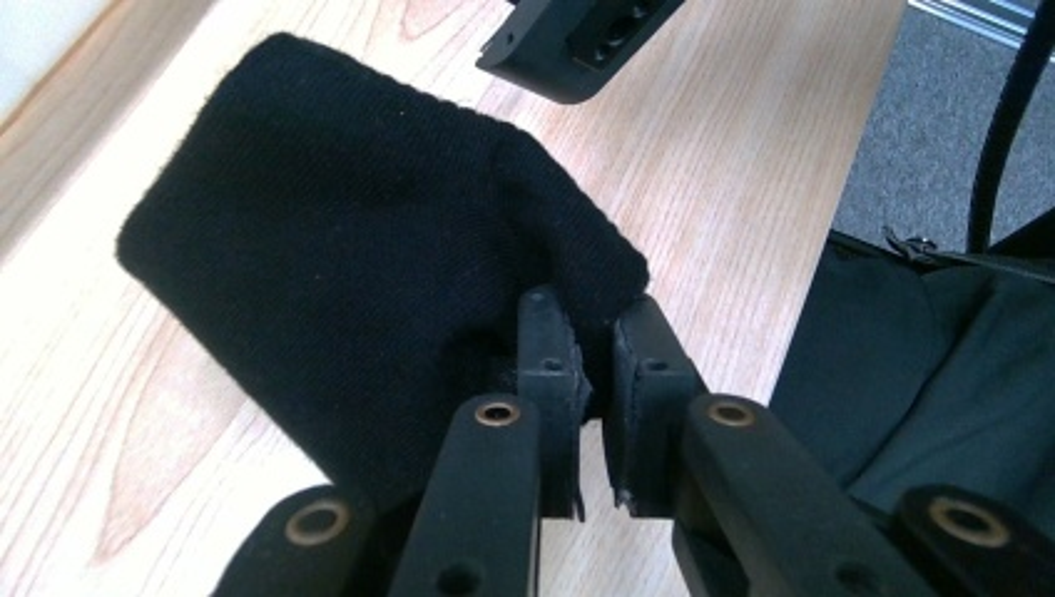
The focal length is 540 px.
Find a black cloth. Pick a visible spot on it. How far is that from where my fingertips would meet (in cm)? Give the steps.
Where the fingertips would meet: at (573, 334), depth ≈ 11.4 cm
Black cloth: at (354, 217), depth ≈ 8.3 cm
Ahead = object depth − fingertip depth = 8.3 − 11.4 = -3.1 cm
Right of the fingertips ≈ -3.6 cm
Down from the fingertips ≈ -2.0 cm
Straight-line distance = √(ahead² + right² + down²) = √((-3.1)² + (-3.6)² + (-2.0)²) = 5.2 cm
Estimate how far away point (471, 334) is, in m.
0.090
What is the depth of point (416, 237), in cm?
8.6
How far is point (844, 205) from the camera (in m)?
0.823
